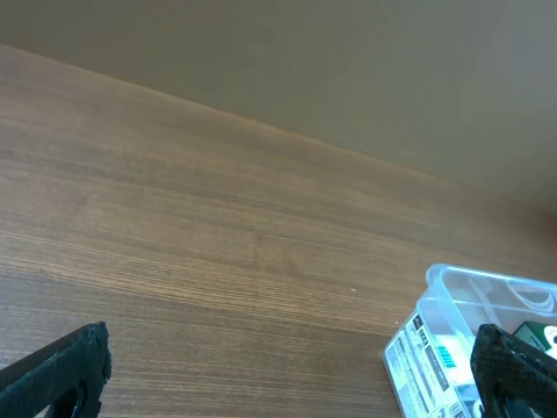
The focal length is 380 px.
**Question:** Estimate how far from the lens the label at (431,355) is.
**Answer:** approx. 25.8 centimeters

**Question:** How far off is the surface at (145,92) from whoever took this picture?
**Answer:** approx. 55.5 centimeters

**Question:** From the camera, how far is the surface at (160,31)?
**Answer:** approx. 52.4 centimeters

**Question:** Along the viewing direction, how far away is the surface at (432,317)?
**Answer:** approx. 27.7 centimeters

**Question:** In this picture, how far from the camera is the surface at (534,377)?
**Answer:** approx. 6.9 centimeters

**Question:** From where this photo was taken, how far away is the surface at (320,258)?
**Answer:** approx. 39.7 centimeters

**Question:** Does the gap between the lens and the surface at (28,244) exceed 20 centimeters?
**Answer:** yes

